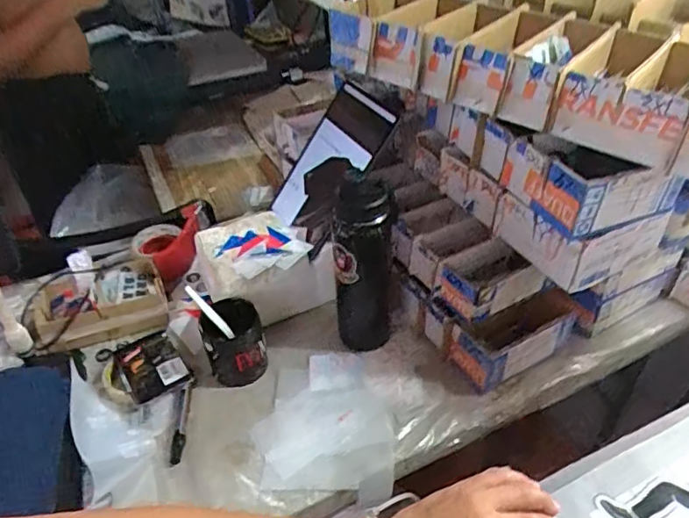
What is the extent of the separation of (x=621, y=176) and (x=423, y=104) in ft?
1.182

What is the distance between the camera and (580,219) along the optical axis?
619mm

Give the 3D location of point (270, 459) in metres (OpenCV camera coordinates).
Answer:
(-0.095, 0.257, 0.714)

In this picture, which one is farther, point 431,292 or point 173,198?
point 173,198

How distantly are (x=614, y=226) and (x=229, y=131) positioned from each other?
1.151 m

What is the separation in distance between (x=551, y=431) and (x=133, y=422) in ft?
2.362

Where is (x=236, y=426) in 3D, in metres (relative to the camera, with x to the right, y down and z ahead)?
(-0.147, 0.227, 0.757)

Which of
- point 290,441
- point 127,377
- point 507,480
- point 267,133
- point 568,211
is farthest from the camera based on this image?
point 267,133

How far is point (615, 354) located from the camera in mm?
839

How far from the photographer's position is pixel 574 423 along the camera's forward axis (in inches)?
39.84

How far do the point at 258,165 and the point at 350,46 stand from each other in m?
0.679

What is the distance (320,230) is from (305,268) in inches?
2.56

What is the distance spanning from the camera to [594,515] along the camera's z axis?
503 mm

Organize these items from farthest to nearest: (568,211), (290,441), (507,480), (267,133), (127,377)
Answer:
(267,133), (127,377), (290,441), (568,211), (507,480)

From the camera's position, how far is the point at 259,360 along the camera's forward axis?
81.3 centimetres

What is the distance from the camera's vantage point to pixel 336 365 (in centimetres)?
83.7

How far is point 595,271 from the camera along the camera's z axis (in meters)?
0.692

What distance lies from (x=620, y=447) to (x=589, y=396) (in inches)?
19.51

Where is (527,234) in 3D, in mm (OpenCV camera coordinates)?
(237, -31, 723)

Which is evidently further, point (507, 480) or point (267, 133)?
point (267, 133)

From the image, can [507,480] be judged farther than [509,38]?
No

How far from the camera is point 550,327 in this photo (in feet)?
2.518

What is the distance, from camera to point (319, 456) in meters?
0.711
